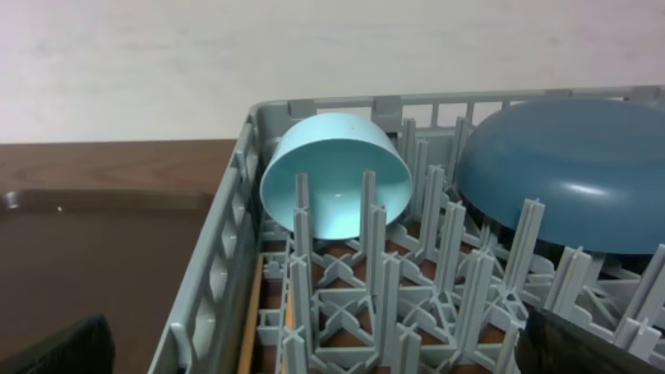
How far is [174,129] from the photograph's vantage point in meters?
0.617

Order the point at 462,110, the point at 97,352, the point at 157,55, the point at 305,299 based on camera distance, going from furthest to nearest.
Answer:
1. the point at 157,55
2. the point at 462,110
3. the point at 305,299
4. the point at 97,352

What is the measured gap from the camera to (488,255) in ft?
0.784

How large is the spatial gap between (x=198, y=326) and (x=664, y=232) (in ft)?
0.989

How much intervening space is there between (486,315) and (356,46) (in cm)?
38.7

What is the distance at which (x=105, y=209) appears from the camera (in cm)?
44.1

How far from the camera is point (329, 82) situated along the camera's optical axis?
1.901 ft

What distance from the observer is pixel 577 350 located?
0.256 feet

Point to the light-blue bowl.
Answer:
[332,171]

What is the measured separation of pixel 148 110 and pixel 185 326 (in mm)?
497

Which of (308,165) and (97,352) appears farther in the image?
(308,165)

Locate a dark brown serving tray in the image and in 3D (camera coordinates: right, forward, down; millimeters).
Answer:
(45, 262), at (-268, 367, 70)

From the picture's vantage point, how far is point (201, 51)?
1.846 ft

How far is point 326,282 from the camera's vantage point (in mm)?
334

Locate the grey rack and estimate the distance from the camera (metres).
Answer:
(224,286), 0.253 metres

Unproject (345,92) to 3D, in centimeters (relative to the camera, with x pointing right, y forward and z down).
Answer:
(1.7, 58.5, -13.2)

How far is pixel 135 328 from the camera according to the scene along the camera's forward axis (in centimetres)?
30.1

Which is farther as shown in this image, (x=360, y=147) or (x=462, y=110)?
(x=462, y=110)

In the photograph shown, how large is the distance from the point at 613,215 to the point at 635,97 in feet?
0.838

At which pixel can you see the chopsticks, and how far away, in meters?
[244, 350], 0.269 meters

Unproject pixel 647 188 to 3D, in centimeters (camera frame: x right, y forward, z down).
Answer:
(20.8, 28.4, 0.1)

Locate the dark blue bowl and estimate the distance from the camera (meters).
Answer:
(595, 171), 0.294 meters
